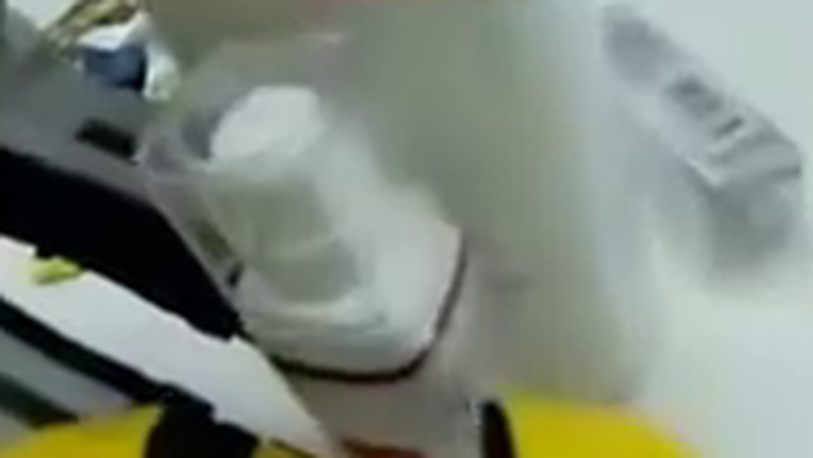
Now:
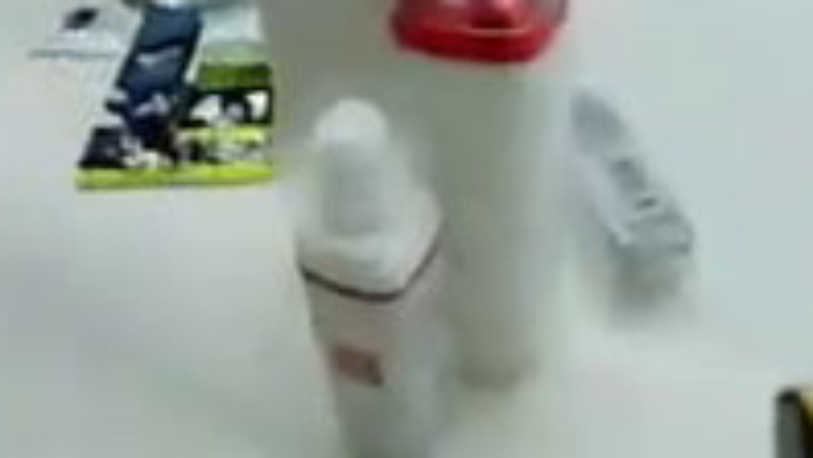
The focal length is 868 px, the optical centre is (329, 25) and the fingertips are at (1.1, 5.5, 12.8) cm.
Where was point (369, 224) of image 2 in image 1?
[337, 268]
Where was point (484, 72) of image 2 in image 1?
out of view
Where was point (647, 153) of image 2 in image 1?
[709, 68]
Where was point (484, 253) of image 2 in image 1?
[544, 249]
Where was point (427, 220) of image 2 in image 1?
[434, 237]
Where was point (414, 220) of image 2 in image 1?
[413, 241]
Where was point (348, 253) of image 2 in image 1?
[328, 321]
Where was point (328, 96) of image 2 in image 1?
[232, 94]
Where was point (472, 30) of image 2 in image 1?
out of view
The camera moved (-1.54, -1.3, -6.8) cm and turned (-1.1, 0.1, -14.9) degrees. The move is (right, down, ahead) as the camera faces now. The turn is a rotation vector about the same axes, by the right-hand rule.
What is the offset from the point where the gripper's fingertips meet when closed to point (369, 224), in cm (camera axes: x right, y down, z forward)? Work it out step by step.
Same point in image 1: (337, 268)
Lens distortion: small
With the camera's turn undone = (337, 268) rotated by (1.1, -0.1, 14.9) degrees = (275, 244)
Disparity in x = 275 - 369 = -94 px
Pixels from centre = 275 - 329 = -54 px
Depth = (focal length · move right - pixels from centre · move ahead) / disparity = (868 · (-1.54) - (-54) · (-6.8)) / (-94) = (-1336.72 - 367.2) / (-94) = -1703.92 / (-94) = 18.1 cm
Right of the camera = (x - centre x) · depth / focal length = (369 - 329) · 18.1 / 868 = 0.8 cm
Down from the camera = (y - centre y) · depth / focal length = (224 - 25) · 18.1 / 868 = 4.1 cm
From the fingertips = (right, down, depth) - fingertips = (0.8, 4.1, 18.1) - (1.1, 5.5, 12.8) = (-0.3, -1.4, 5.3) cm
If I closed now, would that point be between the fingertips? no
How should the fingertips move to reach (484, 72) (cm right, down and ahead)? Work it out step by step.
Same point in image 1: out of view, so can't triangulate
Estimated depth ≈ 18.7 cm
Right of the camera = (x - centre x) · depth / focal length = (484 - 329) · 18.7 / 868 = 3.3 cm
Down from the camera = (y - centre y) · depth / focal length = (72 - 25) · 18.7 / 868 = 1.0 cm
From the fingertips = (right, down, depth) - fingertips = (3.3, 1.0, 18.7) - (1.1, 5.5, 12.8) = (2.2, -4.5, 5.9) cm
If I closed now, would that point be between the fingertips? no
